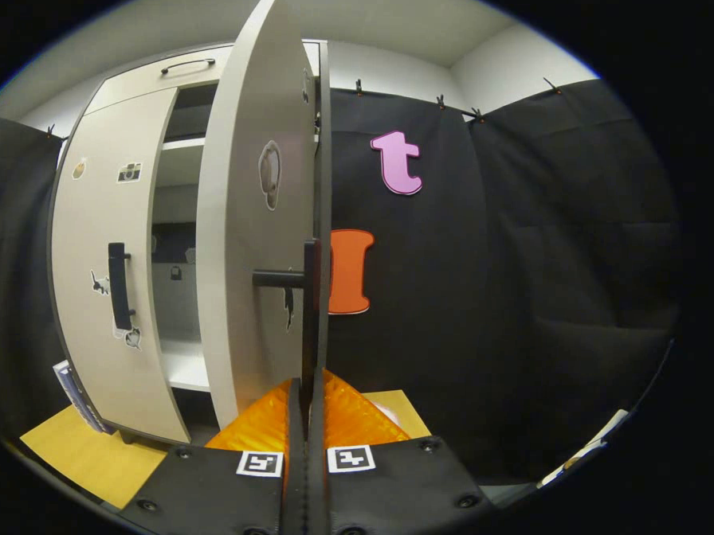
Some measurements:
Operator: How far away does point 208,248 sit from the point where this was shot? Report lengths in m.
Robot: 0.091 m
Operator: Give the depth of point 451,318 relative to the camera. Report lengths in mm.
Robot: 686 mm
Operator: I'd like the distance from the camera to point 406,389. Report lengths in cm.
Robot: 68.0 cm
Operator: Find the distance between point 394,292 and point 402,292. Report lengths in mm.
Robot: 24 mm
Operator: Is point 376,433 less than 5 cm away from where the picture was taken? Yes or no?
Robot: no
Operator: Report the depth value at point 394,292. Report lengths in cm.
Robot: 65.1 cm
